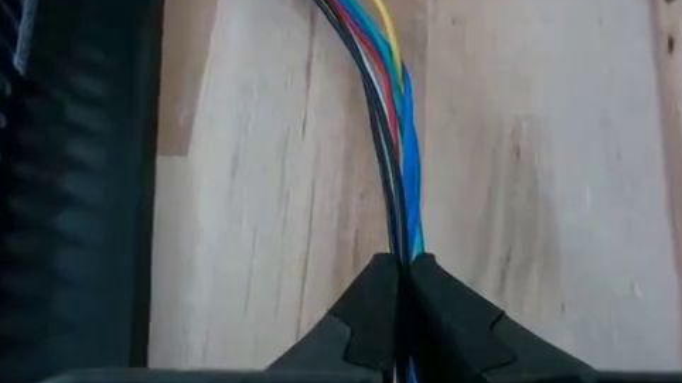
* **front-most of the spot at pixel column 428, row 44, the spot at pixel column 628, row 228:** the spot at pixel column 628, row 228
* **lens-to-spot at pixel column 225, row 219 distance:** 164mm
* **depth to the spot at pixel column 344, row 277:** 152mm
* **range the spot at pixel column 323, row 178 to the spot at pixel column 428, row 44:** 68mm
